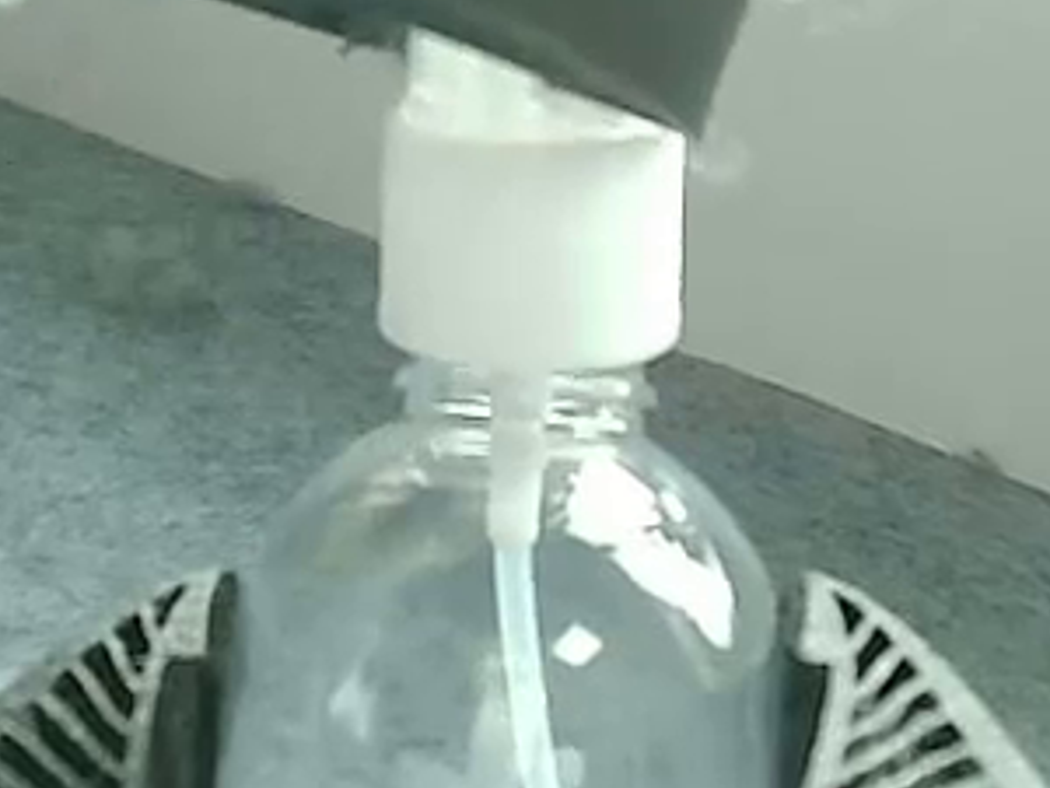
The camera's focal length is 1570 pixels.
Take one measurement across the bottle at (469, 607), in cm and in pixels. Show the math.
True size ≈ 4.2 cm
Endpoints: (246, 582), (778, 643)
Size in the image = √((778 - 246)² + (643 - 582)²) = 535 px
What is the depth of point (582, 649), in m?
0.113
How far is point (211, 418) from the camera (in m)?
0.406
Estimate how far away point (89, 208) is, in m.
0.496
